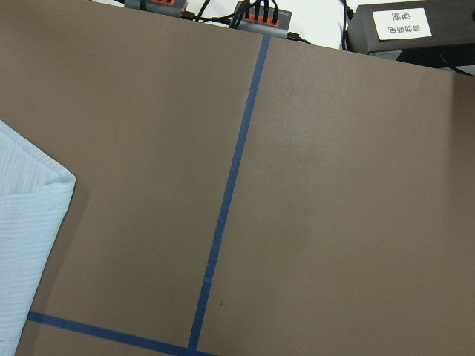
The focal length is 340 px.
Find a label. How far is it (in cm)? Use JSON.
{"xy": [404, 24], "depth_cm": 50.6}
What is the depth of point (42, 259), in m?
0.380
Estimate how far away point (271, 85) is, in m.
0.443
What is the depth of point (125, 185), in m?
0.410
